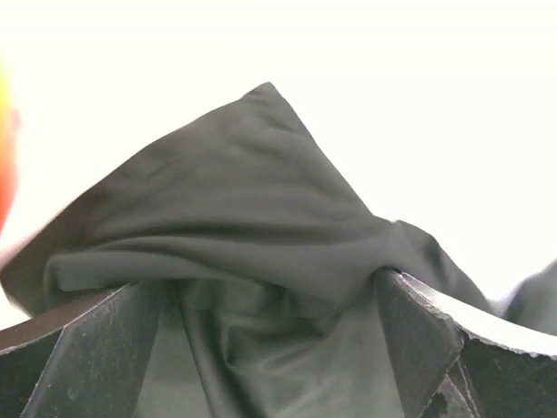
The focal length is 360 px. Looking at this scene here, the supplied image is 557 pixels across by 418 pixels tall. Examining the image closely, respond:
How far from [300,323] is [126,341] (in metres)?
0.066

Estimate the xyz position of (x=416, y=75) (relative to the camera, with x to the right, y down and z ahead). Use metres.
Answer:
(0.054, -0.052, 0.137)

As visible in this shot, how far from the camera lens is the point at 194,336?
144 mm

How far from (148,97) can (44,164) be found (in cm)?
5.0

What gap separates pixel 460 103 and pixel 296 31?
71mm

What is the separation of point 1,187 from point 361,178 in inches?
5.62

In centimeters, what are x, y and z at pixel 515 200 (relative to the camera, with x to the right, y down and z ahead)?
(10.1, -0.3, 14.6)

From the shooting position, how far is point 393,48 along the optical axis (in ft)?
0.444

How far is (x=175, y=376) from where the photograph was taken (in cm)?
15.0

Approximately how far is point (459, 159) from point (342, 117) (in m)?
0.051

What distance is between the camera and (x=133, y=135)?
0.462 ft

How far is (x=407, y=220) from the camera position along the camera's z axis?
14.8 cm

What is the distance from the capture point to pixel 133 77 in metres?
0.137

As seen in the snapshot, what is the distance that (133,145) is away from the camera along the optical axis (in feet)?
0.463

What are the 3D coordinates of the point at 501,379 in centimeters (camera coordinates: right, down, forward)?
(4.0, 3.0, 6.1)

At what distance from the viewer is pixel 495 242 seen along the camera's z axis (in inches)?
5.89

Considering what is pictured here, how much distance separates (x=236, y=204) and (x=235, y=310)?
4.3cm

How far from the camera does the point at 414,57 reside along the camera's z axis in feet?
0.446
